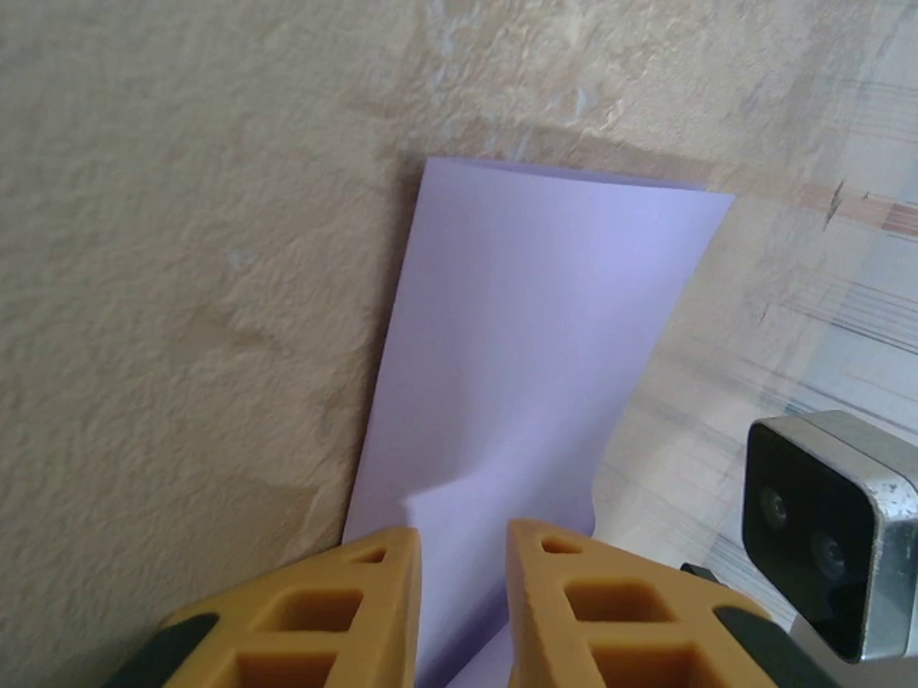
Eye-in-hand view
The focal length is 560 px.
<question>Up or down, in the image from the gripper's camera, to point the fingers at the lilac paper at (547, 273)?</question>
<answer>up</answer>
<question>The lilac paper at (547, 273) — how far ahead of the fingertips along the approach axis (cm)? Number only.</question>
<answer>1.3</answer>
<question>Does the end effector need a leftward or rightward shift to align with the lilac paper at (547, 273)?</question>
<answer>right</answer>
